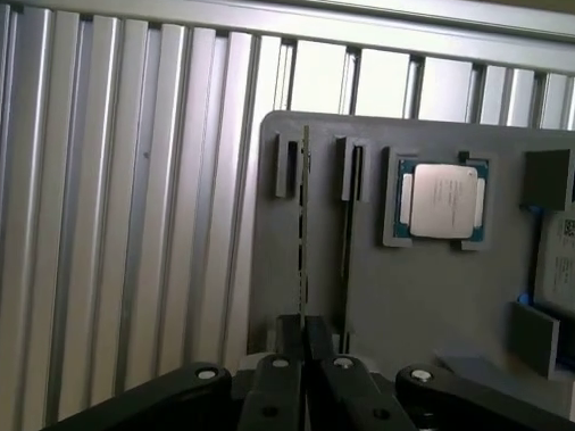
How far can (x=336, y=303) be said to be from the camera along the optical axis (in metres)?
0.27

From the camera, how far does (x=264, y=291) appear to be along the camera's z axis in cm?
26.9

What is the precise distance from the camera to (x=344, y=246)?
0.27 metres

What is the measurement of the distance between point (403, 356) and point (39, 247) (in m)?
0.23

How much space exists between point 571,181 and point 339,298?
139 mm

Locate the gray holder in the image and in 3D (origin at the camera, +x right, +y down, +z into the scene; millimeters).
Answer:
(424, 308), at (82, 56, 277)

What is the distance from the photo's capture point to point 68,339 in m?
0.27

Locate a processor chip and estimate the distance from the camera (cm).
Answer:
(444, 201), 25.9 cm

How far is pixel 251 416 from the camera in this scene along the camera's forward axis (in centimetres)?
8.4

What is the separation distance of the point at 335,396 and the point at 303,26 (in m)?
0.23

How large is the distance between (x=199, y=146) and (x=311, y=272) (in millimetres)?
101

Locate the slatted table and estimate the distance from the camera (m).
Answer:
(128, 218), 0.264 m

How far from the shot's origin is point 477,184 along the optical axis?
0.26 meters

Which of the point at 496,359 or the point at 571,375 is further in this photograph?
the point at 496,359

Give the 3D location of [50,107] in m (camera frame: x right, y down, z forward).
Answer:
(-0.141, -0.064, 0.255)

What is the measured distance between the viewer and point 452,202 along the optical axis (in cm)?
25.9

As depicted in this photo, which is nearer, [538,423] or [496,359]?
[538,423]

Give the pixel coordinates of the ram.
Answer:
[301,228]

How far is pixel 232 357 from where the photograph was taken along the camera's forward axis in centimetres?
27.7

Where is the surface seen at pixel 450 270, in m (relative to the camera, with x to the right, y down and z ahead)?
(0.098, 0.033, 0.276)
